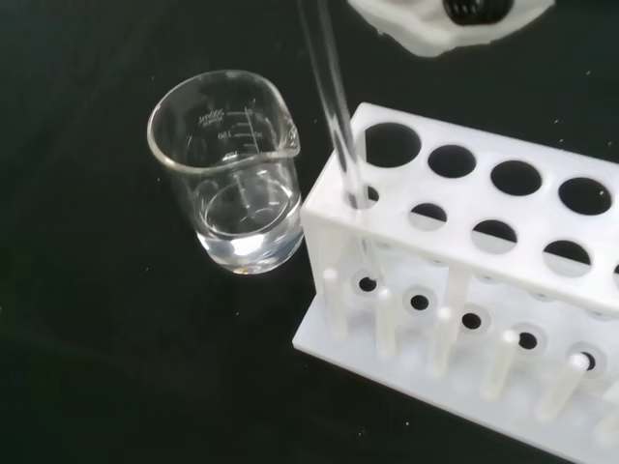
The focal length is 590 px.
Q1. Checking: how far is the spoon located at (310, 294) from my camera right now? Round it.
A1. I don't see a spoon.

